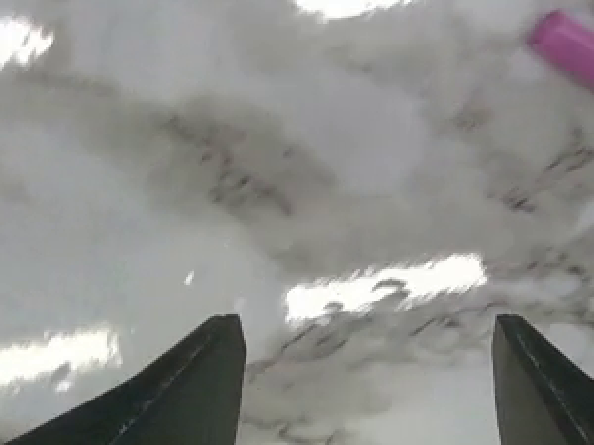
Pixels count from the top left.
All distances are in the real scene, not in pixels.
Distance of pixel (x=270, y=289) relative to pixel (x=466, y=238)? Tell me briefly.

Around 57 millimetres.

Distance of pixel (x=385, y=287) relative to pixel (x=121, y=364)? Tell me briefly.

Around 76 millimetres.

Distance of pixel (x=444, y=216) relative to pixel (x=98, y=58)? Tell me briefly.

Around 100 millimetres.

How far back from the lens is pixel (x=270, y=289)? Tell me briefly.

Close to 219 millimetres.

